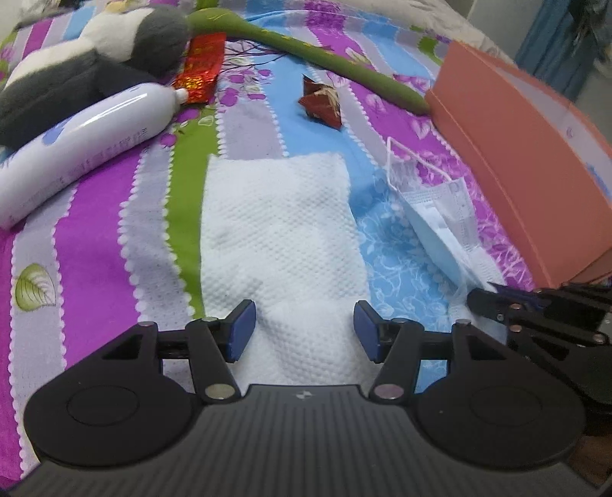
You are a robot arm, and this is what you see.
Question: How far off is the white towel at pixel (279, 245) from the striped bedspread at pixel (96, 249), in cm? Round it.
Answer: 13 centimetres.

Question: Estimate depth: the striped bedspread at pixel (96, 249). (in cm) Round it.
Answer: 16 centimetres.

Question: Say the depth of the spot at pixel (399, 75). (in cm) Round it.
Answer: 38 centimetres.

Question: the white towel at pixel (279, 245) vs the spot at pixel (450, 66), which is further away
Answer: The spot at pixel (450, 66).

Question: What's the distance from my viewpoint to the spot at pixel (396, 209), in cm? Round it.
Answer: 23 centimetres.

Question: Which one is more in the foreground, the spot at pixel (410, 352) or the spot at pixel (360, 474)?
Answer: The spot at pixel (360, 474).

